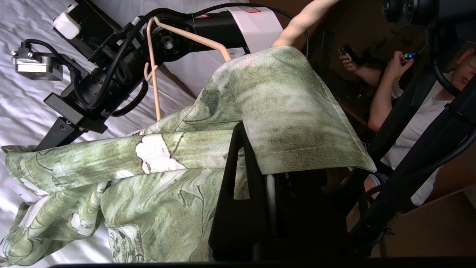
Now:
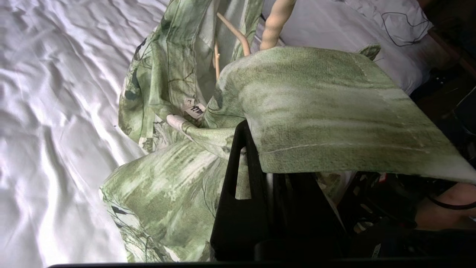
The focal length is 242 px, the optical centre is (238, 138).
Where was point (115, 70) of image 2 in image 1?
[13, 139]
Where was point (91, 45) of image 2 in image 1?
out of view
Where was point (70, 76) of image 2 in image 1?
out of view
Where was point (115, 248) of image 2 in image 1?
out of view
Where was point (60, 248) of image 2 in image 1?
out of view
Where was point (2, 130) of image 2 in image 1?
out of view
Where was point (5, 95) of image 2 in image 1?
out of view
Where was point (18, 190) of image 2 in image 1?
out of view
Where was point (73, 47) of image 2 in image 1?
out of view
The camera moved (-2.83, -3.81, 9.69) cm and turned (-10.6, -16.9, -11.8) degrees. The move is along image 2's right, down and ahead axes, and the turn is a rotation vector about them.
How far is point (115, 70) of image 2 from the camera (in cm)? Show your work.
Same point in image 1: (13, 139)
Lens distortion: small
Corrected for the turn = (13, 139) rotated by (10.6, 16.9, 11.8) degrees = (123, 65)
Shift in x = 123 - 115 = 8 px, too small to triangulate
Depth by eye ≈ 47.6 cm
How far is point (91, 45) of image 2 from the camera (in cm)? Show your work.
Same point in image 1: out of view, so can't triangulate
Depth by eye ≈ 48.3 cm
